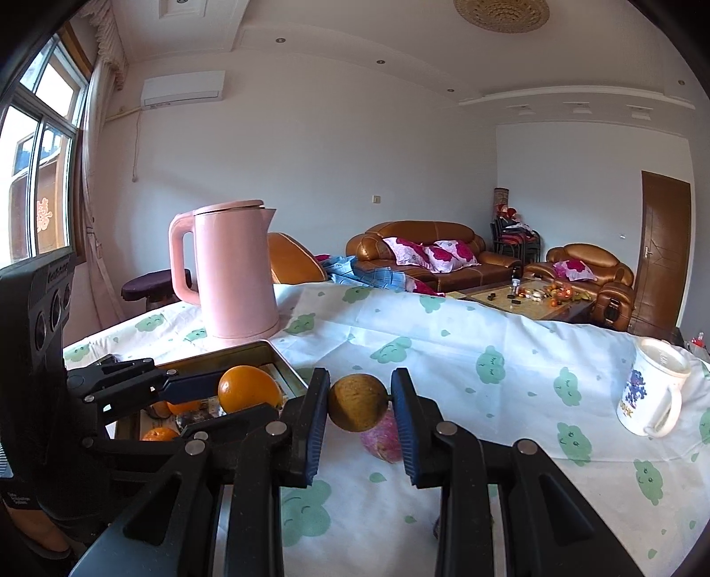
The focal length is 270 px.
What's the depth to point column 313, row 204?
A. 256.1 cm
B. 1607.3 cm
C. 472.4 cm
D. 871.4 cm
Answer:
A
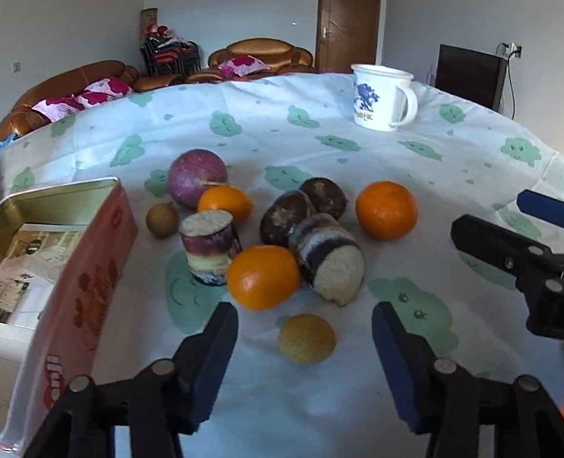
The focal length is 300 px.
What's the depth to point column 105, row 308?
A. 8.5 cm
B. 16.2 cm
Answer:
B
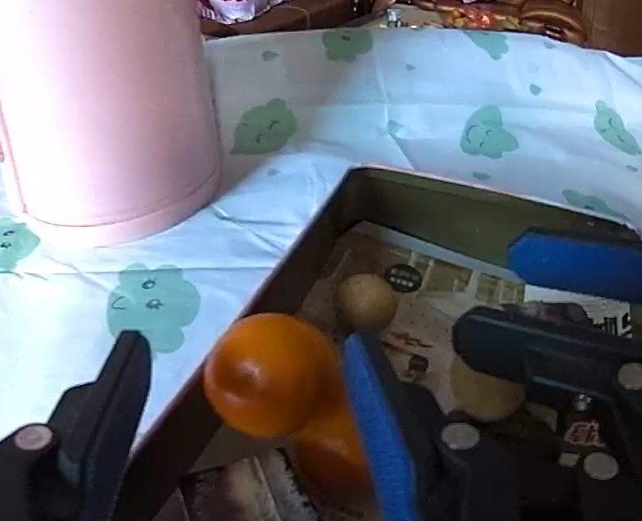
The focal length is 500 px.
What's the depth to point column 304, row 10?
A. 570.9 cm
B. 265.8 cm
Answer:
B
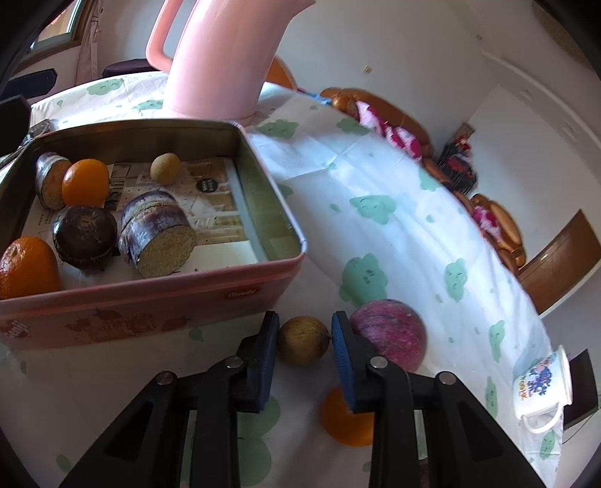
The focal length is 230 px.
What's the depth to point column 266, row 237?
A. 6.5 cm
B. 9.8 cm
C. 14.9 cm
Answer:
C
